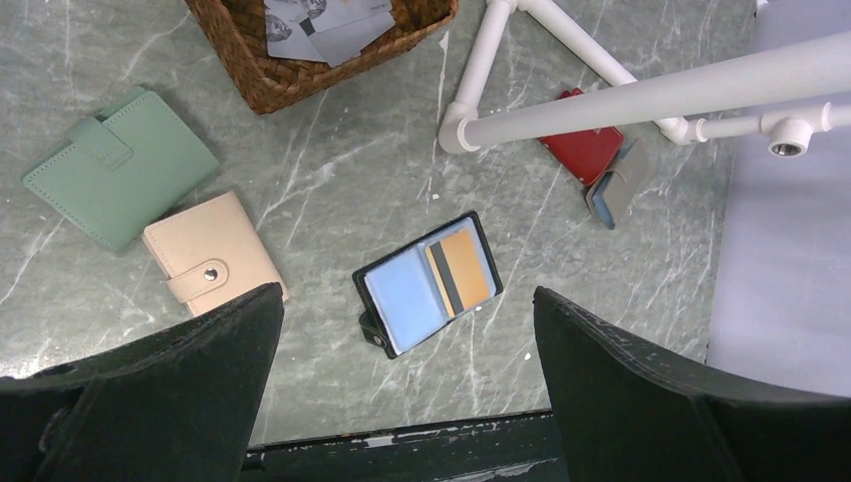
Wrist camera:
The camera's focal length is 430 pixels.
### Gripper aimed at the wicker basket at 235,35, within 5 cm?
No.

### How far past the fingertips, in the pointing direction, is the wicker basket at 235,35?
212 mm along the approach axis.

